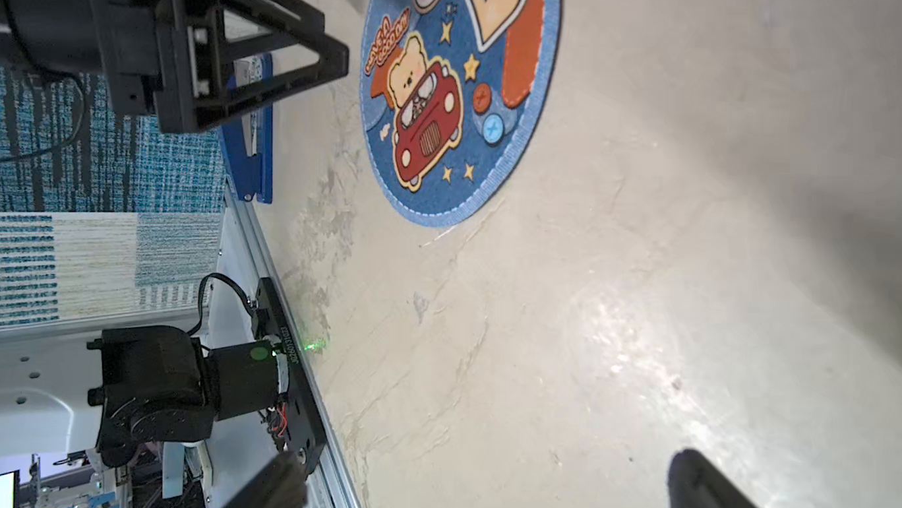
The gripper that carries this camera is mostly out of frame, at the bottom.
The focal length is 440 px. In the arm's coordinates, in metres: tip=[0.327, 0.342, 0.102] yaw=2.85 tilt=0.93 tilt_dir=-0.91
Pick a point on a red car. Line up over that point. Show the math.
Red car: pixel (430, 115)
Going straight down, the gripper lands at: (676, 391)
Gap right in the image ≈ -0.145 m
Gap up in the image ≈ 0.116 m
Image right, in the arm's axes = (cos(yaw), sin(yaw)) = (cos(2.85), sin(2.85)) = (-0.958, 0.287)
Image up, in the arm's axes = (-sin(yaw), cos(yaw)) = (-0.287, -0.958)
Move = gap right × image right + gap up × image up = -0.145 × (-0.958, 0.287) + 0.116 × (-0.287, -0.958) = (0.106, -0.153) m
Goal = tip + move = (0.327, 0.342) + (0.106, -0.153) = (0.433, 0.189) m
Length of the move = √(0.106² + (-0.153)²) = 0.186 m
Lined up to begin with (within 0.02 m)? 0.186 ≥ 0.02, so no
